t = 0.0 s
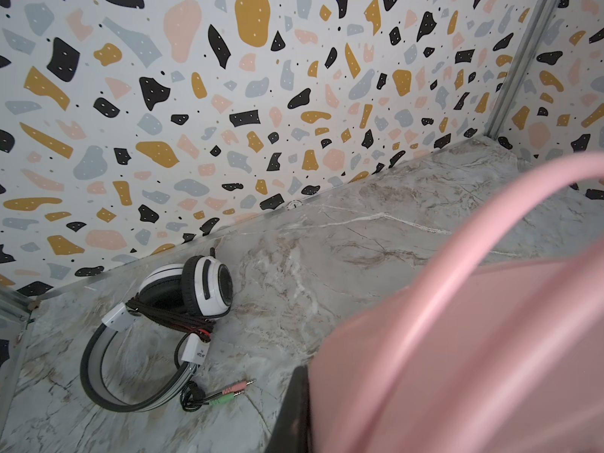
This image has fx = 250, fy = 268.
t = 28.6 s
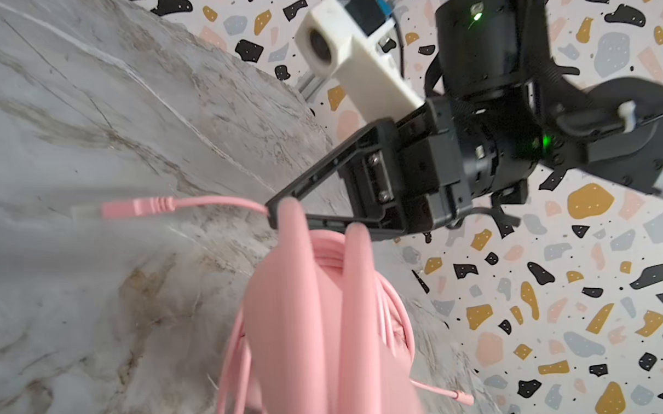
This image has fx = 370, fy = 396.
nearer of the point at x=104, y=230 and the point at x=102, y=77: the point at x=104, y=230
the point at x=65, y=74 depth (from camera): 12.0 in
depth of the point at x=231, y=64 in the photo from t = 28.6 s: 22.7 in
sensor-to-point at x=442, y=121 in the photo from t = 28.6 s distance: 8.2 in
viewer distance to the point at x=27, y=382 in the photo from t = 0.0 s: 16.7 in
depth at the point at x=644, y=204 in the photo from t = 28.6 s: 22.7 in
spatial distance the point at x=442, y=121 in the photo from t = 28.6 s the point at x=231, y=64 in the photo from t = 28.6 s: 17.6 in
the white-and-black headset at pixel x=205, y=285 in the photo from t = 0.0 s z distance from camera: 15.2 in
